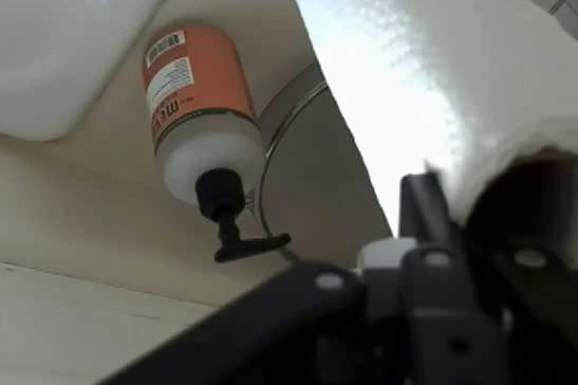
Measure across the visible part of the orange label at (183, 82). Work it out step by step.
True span ≈ 6.2 cm
Opposite edges: (146, 94), (240, 66)
Apparent span = √((240 - 146)² + (94 - 66)²) = 98 px
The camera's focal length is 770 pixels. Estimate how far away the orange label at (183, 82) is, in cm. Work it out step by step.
Depth = focal length × true span / apparent span = 770 × 6.2 / 98 = 48.7 cm
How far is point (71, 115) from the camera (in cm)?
53.6
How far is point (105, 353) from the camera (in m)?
0.514
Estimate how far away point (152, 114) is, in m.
0.474
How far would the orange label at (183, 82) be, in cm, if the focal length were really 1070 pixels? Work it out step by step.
Depth = focal length × true span / apparent span = 1070 × 6.2 / 98 = 67.7 cm
